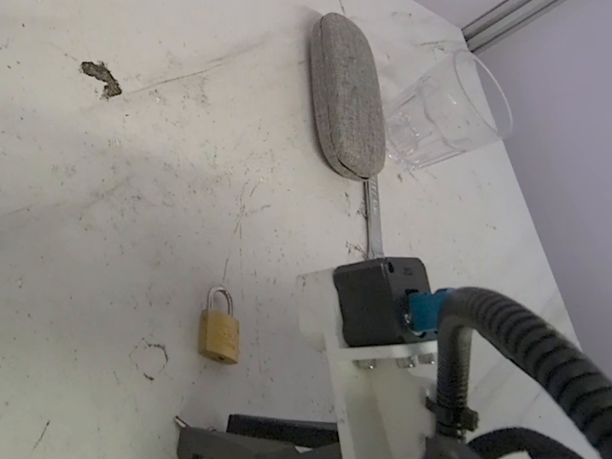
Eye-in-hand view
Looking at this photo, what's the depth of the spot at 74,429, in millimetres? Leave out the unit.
272
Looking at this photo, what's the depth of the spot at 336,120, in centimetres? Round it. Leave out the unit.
49
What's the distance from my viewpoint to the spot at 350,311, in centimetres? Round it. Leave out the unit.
25
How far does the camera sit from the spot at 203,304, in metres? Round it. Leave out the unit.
0.36
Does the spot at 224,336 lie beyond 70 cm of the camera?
no
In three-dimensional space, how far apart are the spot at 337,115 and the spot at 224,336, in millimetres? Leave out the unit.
221
